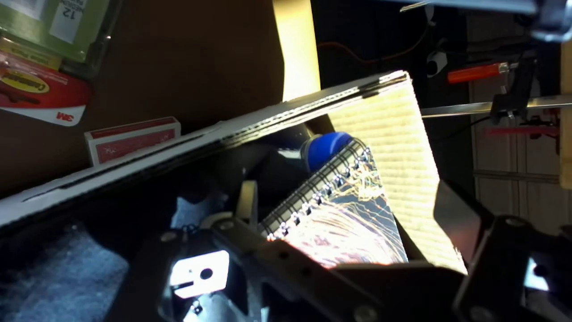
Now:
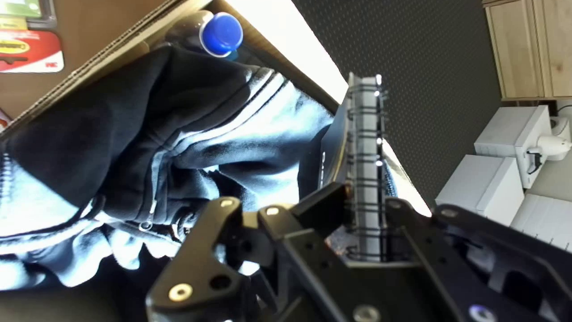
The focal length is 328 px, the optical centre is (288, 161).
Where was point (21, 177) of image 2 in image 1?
out of view
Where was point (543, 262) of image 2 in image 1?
on the gripper
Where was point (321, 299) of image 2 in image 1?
on the gripper
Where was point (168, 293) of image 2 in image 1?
on the gripper
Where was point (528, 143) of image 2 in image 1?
out of view
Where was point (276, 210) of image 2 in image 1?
moved
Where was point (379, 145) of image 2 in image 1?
moved
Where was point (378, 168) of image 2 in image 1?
moved
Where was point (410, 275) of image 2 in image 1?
on the gripper
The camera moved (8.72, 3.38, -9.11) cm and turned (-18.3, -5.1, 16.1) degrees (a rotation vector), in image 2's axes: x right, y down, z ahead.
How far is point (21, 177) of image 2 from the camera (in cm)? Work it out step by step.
Match in image 1: out of view, so can't triangulate
Estimated depth ~ 19.2 cm
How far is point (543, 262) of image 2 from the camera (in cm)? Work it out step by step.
Match in image 1: it moves with the camera, so can't triangulate
Estimated depth ~ 9.5 cm
